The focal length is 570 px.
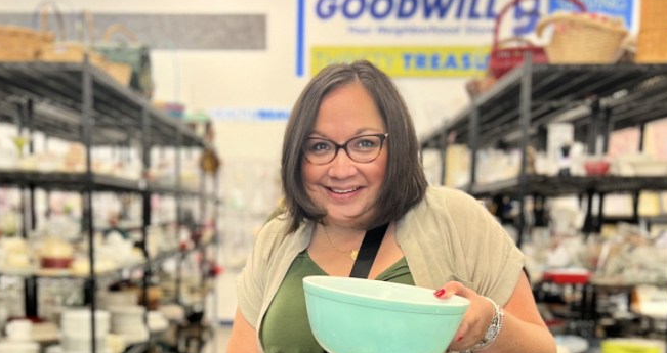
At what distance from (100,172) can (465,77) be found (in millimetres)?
4510

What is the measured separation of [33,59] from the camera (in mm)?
2864

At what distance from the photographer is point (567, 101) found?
11.5 ft

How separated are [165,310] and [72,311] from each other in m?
1.34

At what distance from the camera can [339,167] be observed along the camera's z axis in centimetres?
105

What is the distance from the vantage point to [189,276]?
532 centimetres

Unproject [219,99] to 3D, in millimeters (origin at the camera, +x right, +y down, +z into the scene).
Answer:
(-1288, -865, 6608)

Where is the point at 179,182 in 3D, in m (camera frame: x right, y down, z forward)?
(-1.28, 0.06, 4.82)

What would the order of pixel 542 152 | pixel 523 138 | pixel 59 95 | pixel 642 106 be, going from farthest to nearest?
1. pixel 542 152
2. pixel 59 95
3. pixel 642 106
4. pixel 523 138

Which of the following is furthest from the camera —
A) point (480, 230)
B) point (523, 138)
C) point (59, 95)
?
point (59, 95)

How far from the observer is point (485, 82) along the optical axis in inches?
143

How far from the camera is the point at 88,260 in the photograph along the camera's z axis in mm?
2864

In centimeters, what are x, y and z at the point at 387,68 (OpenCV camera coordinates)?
(61, -121, 646)

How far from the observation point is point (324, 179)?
108 centimetres

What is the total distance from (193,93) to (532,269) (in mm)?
4773

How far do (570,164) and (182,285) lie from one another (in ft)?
11.5

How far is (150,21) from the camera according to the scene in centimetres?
653

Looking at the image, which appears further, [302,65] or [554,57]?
[302,65]

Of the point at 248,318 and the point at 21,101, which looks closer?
the point at 248,318

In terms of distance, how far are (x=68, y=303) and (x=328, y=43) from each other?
404 centimetres

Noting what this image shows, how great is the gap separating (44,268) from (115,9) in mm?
4437

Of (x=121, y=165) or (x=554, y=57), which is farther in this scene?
(x=121, y=165)

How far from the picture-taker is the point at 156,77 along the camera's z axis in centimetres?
660
